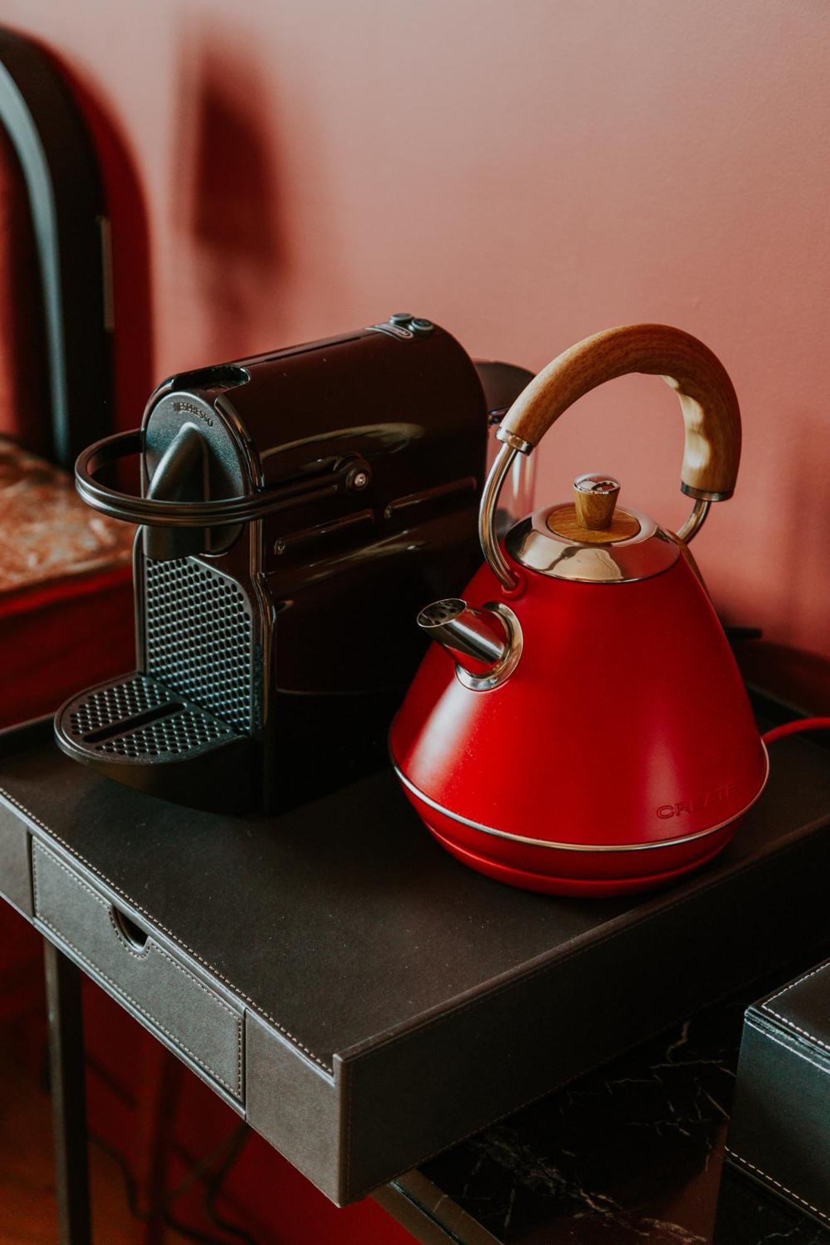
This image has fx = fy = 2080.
Checking: how far is the red electric kettle at (589, 663) from the black nespresso coffee machine at (287, 560)?
A. 657 mm B. 164 mm C. 329 mm D. 1315 mm
B.
Please report the distance between the lens and the red electric kettle.
A. 1968 mm B. 977 mm
B.
I want to know how far the kettle stainless lid is from the camera.
A. 997 mm B. 1556 mm
A.
How far do you reckon the kettle stainless lid at (592, 538) is from the coffee machine drip tray at (157, 743)?
A. 148 mm B. 247 mm
B.
distance point (375, 784) and point (263, 157)
A. 536 mm B. 345 mm C. 833 mm D. 222 mm
A.
camera to the coffee machine drip tray distance pls
A. 1057 mm B. 518 mm
A.
From the camera, how far is the black nespresso coffee machine?
A. 1034 mm B. 528 mm
A.
